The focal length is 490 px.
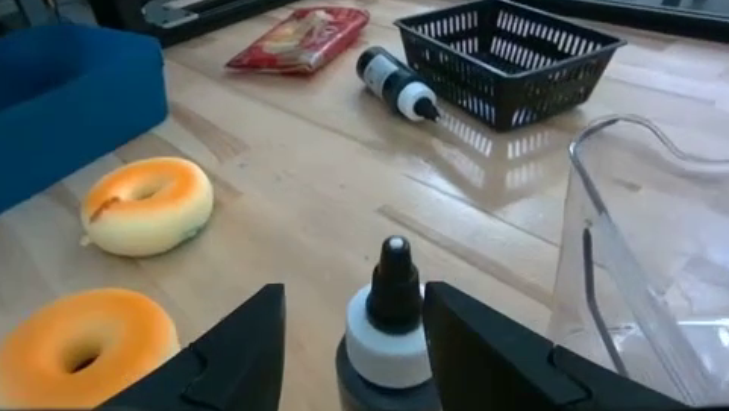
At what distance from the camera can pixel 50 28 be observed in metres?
0.474

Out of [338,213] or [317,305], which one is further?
[338,213]

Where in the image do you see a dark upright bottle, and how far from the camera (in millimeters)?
(388,378), 127 millimeters

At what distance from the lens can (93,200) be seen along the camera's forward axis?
0.291 meters

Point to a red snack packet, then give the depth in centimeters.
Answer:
(302, 37), 54.2 centimeters

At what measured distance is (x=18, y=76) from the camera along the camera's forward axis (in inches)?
18.39

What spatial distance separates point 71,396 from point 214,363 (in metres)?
0.164

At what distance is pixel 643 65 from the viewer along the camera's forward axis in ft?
1.559

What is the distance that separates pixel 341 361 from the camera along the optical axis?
0.461 feet

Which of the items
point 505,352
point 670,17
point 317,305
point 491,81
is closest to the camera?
point 505,352

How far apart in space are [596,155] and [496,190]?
3.45 inches

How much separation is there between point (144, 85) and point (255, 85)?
0.372 ft

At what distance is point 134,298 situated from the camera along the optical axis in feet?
0.755

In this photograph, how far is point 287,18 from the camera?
1.948 ft

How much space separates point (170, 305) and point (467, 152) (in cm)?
23.2

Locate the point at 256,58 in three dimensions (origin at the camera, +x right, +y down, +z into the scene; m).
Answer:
(-0.110, -0.149, 0.502)

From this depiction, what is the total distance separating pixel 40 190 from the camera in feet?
1.162

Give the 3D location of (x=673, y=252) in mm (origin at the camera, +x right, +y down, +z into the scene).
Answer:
(168, 26, 284)

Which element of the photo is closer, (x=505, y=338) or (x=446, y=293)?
(x=505, y=338)

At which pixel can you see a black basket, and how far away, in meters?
[513,55], 0.476 meters
